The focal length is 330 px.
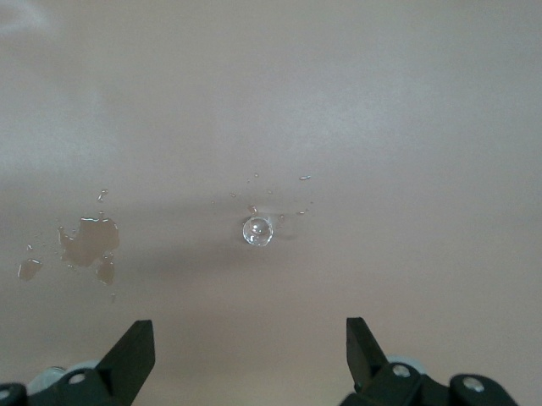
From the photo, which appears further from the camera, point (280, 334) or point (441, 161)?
point (280, 334)

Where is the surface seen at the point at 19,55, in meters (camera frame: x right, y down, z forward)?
(-0.460, -0.270, 0.589)

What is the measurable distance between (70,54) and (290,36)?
15.62 inches

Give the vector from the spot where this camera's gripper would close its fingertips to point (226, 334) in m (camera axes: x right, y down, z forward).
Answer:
(-0.082, 0.202, 0.492)

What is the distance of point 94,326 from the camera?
662 mm

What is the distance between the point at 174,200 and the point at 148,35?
0.301m

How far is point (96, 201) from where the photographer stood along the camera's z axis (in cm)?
62.5

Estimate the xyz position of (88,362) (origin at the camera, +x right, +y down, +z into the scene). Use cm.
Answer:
(-38.3, 32.9, 67.4)

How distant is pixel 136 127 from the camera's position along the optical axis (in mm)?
603

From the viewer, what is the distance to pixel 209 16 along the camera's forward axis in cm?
57.2

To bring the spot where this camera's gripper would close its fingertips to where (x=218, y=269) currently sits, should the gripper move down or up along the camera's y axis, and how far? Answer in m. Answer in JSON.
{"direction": "down", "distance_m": 0.067}

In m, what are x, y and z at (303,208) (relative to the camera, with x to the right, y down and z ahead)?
(0.057, 0.008, 0.615)

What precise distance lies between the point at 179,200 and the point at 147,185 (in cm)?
6.7

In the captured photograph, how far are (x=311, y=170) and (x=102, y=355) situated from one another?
569mm

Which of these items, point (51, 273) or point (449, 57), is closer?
point (449, 57)

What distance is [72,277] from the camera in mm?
649

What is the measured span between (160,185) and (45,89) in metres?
0.273

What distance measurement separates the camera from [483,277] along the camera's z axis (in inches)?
24.57

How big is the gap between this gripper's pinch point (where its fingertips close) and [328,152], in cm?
47.6

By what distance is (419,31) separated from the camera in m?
0.566

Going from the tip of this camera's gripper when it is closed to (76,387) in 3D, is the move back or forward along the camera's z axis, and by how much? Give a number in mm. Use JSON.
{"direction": "back", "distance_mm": 66}

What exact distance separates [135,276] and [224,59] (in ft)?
1.461

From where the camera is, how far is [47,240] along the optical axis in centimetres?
63.9

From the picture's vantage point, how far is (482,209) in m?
0.606

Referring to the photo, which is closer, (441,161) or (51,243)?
(441,161)
